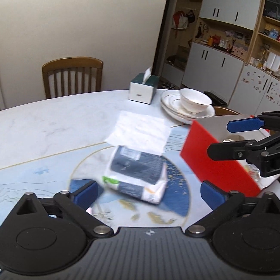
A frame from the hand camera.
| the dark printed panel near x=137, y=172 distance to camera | 28.6 centimeters |
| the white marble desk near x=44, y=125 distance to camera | 41.6 centimeters |
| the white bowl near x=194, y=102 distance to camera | 46.5 centimeters |
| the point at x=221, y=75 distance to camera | 191.5 centimeters |
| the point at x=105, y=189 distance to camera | 29.7 centimeters |
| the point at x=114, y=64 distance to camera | 119.4 centimeters |
